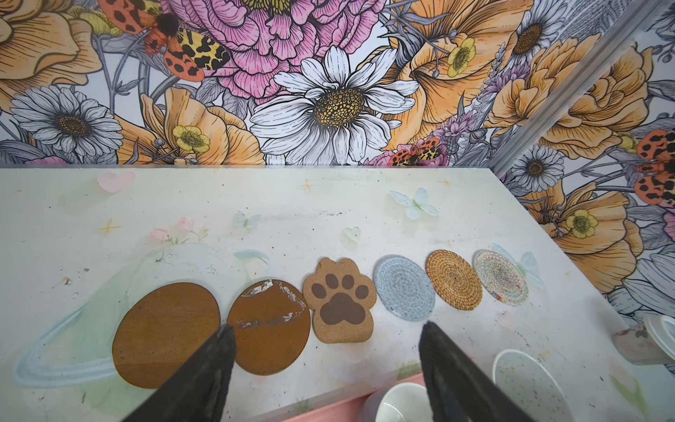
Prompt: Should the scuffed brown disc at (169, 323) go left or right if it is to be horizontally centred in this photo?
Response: right

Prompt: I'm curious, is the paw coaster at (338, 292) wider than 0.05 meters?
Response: Yep.

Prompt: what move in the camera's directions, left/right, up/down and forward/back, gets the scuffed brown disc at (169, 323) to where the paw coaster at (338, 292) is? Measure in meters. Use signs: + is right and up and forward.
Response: [0.210, 0.009, 0.077]

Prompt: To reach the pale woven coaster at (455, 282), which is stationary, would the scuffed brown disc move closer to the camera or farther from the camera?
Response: farther

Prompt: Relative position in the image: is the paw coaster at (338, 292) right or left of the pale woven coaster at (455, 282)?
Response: left

